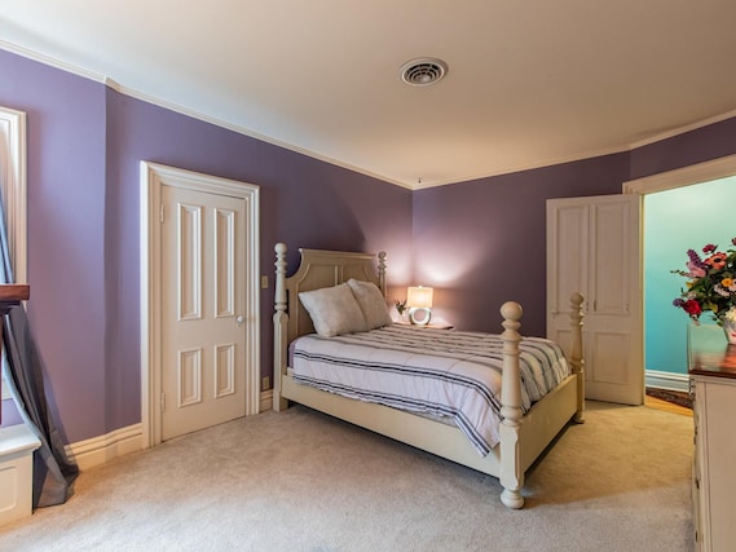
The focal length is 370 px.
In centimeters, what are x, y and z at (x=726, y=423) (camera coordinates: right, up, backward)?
(118, -49, -130)

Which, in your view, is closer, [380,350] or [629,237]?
[380,350]

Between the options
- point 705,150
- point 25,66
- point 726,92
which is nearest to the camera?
point 25,66

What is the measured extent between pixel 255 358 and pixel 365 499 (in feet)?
5.18

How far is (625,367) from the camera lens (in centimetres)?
355

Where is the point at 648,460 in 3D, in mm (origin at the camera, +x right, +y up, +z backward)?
(1781, -1178, -2469)

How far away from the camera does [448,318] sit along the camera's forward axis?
4.77m

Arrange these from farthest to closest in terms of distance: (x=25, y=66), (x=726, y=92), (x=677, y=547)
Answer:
(x=726, y=92), (x=25, y=66), (x=677, y=547)

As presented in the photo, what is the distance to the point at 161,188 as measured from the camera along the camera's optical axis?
2589mm

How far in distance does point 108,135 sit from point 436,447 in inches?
111

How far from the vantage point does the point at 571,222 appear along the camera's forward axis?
378 cm

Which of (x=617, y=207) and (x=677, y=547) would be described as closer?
(x=677, y=547)

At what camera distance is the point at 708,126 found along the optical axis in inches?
121

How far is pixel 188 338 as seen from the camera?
2.75 metres

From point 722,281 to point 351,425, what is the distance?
7.87 ft

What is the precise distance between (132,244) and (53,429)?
1163mm

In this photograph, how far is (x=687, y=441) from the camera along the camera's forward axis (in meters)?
2.77

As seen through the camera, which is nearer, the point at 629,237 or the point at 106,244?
the point at 106,244

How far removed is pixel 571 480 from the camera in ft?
7.31

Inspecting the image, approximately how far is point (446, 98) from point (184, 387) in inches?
111

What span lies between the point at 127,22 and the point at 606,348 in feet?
14.3

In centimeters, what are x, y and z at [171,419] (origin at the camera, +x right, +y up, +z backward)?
(-143, -104, -265)

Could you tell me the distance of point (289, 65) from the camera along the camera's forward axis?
87.2 inches
